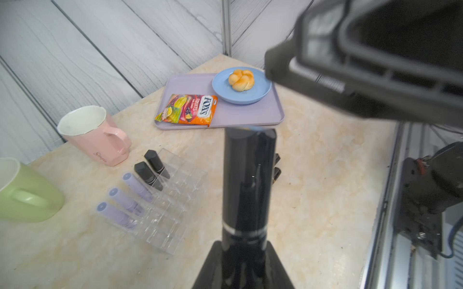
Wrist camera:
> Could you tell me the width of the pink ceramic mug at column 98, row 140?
7.9 cm, roughly.
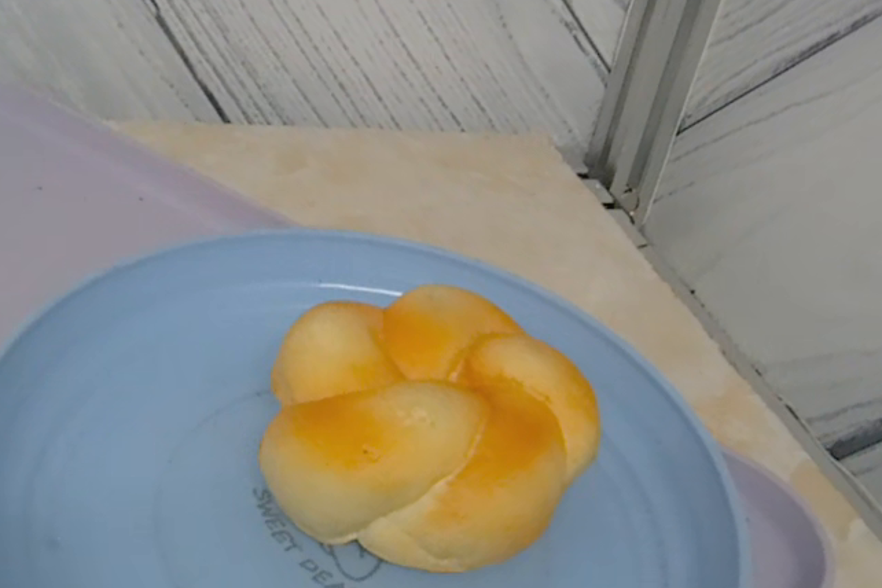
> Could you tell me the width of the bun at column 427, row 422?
7.8 cm, roughly.
